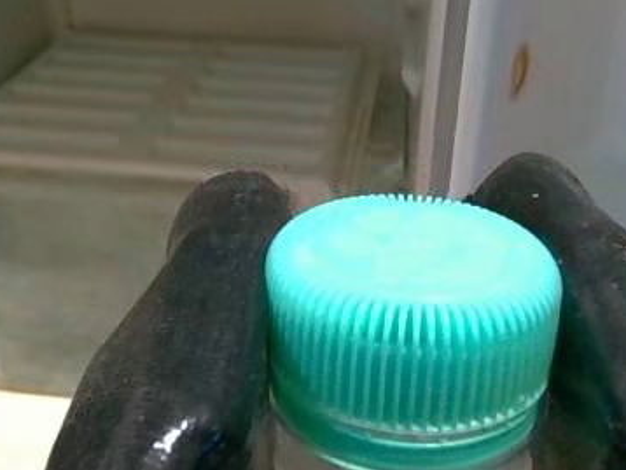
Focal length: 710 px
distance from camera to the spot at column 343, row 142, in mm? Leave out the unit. 542
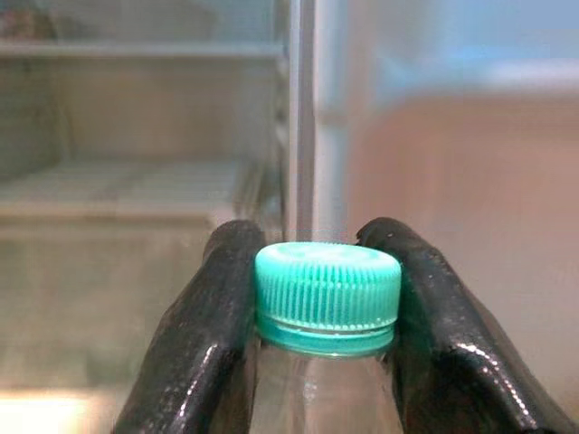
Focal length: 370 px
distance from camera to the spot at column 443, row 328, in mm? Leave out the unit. 59
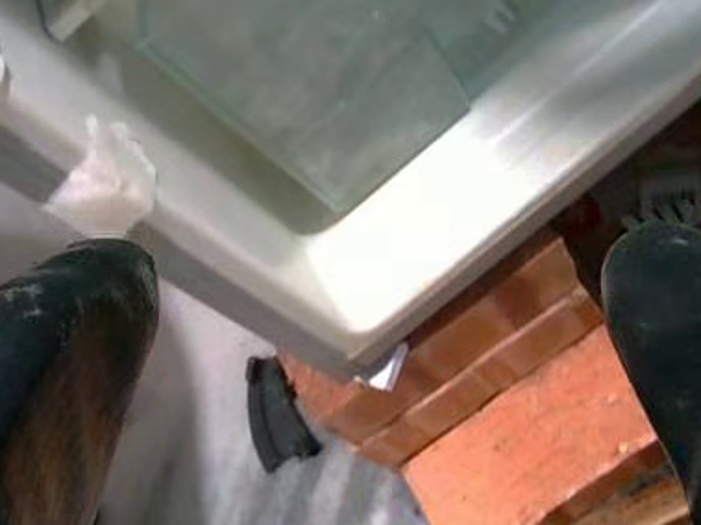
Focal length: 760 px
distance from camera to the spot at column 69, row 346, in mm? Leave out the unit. 70
